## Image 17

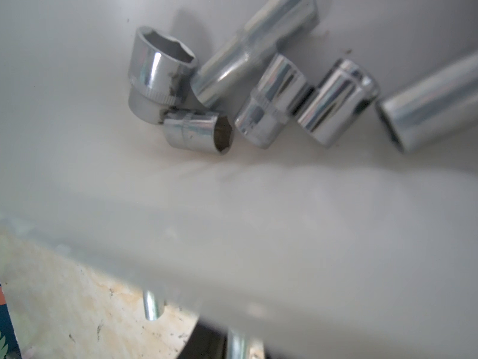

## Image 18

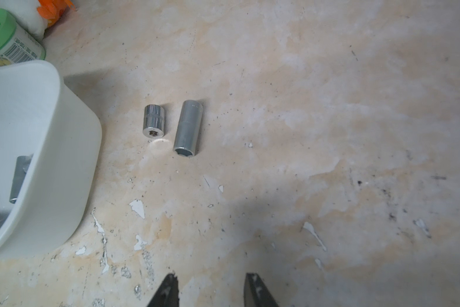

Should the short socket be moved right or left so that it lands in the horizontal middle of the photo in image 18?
right

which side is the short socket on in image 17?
left

